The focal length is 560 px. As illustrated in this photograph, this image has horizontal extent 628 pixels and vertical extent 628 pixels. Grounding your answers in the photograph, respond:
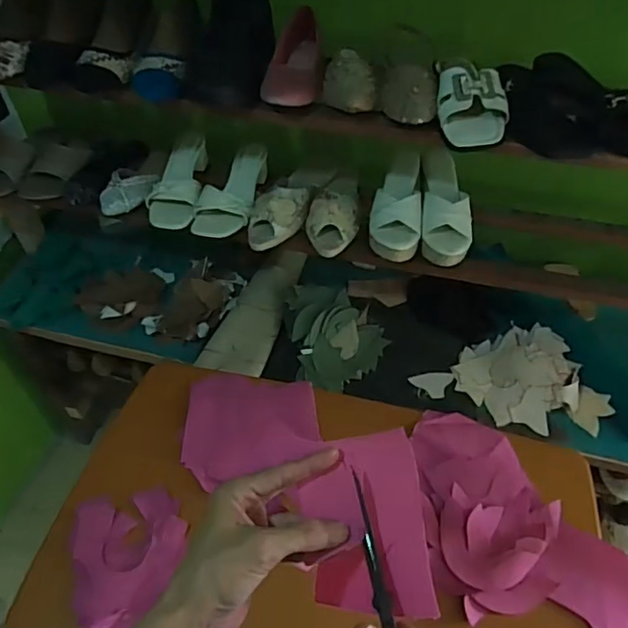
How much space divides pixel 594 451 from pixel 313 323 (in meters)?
0.55

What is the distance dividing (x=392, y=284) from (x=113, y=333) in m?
0.60

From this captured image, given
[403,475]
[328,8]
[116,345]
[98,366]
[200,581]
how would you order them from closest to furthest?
[200,581]
[403,475]
[328,8]
[116,345]
[98,366]

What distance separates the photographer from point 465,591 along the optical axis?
722 millimetres

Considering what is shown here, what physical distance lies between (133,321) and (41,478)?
26.16 inches

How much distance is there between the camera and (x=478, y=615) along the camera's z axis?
702 mm

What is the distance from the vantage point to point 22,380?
1.41 m

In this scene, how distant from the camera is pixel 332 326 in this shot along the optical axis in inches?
42.43

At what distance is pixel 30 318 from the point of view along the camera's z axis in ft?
3.92

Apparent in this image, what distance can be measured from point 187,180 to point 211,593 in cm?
78.9

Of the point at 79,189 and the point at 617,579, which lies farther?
the point at 79,189

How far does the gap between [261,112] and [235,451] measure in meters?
0.50

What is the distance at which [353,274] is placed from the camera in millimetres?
1255

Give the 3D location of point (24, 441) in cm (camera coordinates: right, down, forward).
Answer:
(-77.5, 34.1, 146.0)

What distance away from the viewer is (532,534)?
0.77m

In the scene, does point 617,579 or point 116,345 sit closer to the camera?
point 617,579

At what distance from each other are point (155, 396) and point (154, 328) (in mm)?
261

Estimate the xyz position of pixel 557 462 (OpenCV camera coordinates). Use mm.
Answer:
(356, 217, 830)

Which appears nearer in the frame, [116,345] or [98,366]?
[116,345]

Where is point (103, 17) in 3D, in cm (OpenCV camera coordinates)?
(-31.5, -44.4, 83.9)

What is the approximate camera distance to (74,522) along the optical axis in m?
0.77

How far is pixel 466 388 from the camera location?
1.06 m

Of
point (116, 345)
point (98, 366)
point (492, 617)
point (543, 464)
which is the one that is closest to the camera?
point (492, 617)
